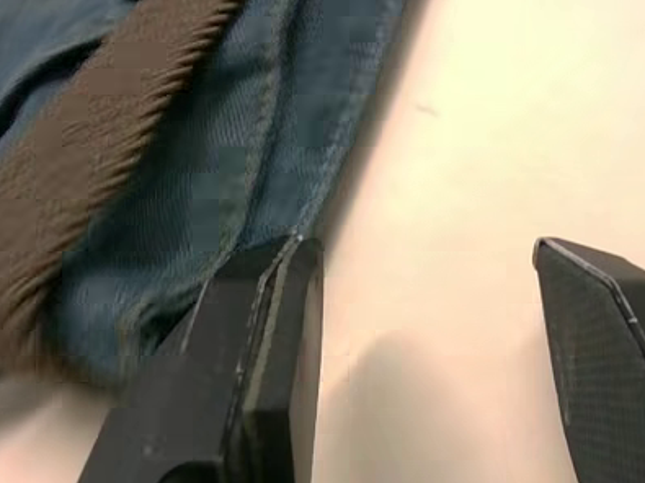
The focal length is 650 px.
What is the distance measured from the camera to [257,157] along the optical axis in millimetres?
136

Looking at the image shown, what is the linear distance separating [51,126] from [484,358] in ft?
0.335

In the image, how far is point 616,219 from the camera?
0.107 meters

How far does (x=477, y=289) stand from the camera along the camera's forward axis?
0.112 metres

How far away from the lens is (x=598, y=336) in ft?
0.238

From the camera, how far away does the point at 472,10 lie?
0.142m

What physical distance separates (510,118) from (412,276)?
0.038 metres

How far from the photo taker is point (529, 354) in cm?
10.3

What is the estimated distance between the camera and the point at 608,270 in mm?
76

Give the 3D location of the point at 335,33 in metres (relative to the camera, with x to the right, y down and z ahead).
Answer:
(0.003, -0.048, 0.149)

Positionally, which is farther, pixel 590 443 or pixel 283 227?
pixel 283 227

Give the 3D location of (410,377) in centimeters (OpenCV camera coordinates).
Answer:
(1.5, 2.3, 11.0)

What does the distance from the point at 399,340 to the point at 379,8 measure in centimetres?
8.3

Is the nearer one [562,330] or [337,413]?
[562,330]

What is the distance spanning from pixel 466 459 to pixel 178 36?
0.367 ft

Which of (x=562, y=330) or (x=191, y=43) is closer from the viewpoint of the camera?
(x=562, y=330)

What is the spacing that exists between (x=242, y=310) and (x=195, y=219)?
6.6 centimetres

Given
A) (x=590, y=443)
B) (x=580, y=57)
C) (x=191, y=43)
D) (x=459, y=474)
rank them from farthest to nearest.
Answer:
(x=191, y=43), (x=580, y=57), (x=459, y=474), (x=590, y=443)

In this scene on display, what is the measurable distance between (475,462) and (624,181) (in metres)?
0.055

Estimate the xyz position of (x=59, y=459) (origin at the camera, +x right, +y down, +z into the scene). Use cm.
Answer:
(-5.0, 4.2, 13.0)

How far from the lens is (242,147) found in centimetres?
13.7

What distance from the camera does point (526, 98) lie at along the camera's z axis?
126 mm

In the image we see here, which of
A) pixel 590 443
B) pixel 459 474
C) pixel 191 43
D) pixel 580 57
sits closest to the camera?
pixel 590 443
